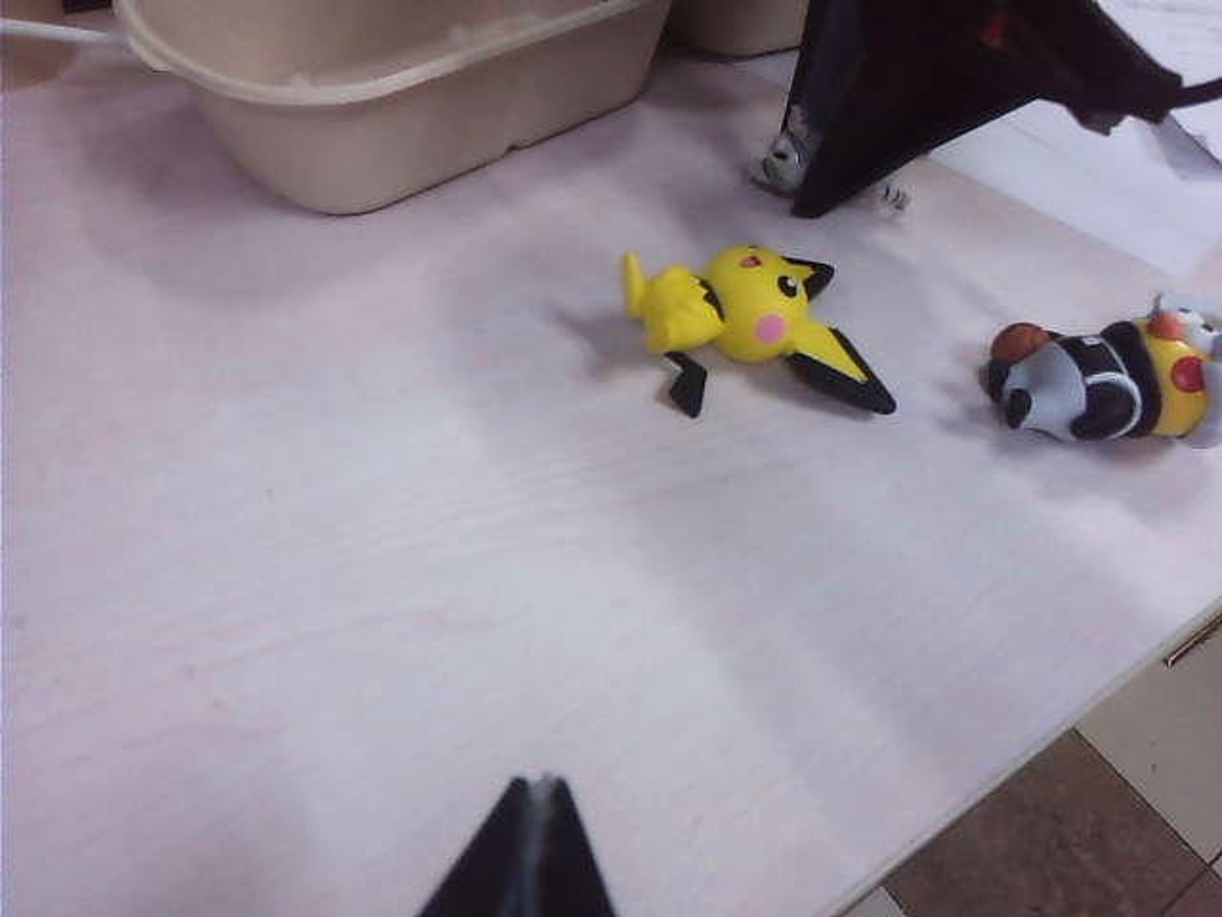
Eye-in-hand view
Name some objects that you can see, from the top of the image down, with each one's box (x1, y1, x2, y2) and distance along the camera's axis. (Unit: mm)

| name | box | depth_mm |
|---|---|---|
| beige plastic bin | [115, 0, 670, 214] | 234 |
| beige plastic bin | [0, 0, 74, 92] | 306 |
| white paper sheet | [739, 53, 1222, 277] | 315 |
| yellow pichu figurine | [622, 245, 895, 416] | 230 |
| panda figurine | [987, 294, 1222, 447] | 211 |

